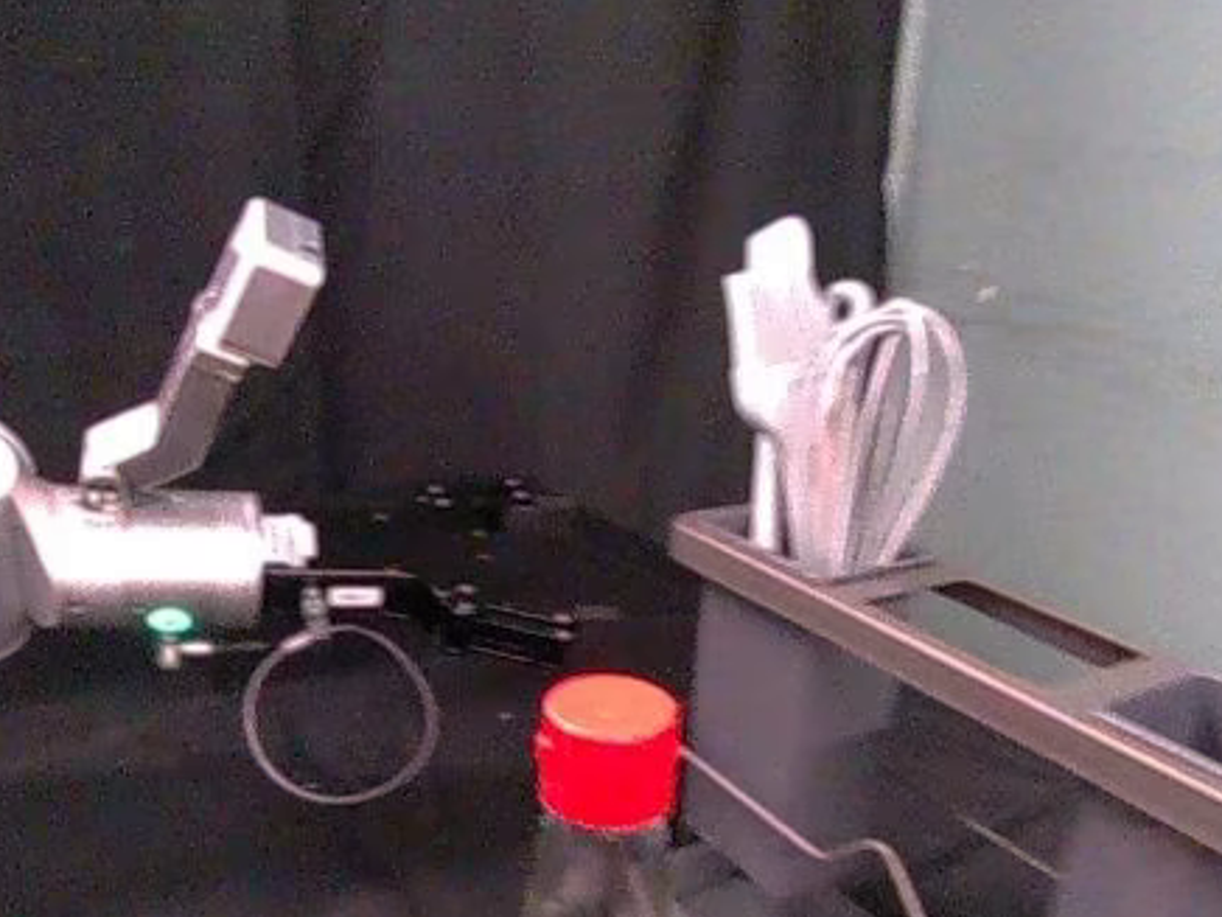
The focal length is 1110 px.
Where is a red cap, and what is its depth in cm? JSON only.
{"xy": [609, 733], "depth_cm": 22.5}
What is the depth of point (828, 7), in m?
0.87
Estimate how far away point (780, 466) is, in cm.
37.9
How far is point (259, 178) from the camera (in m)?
0.80
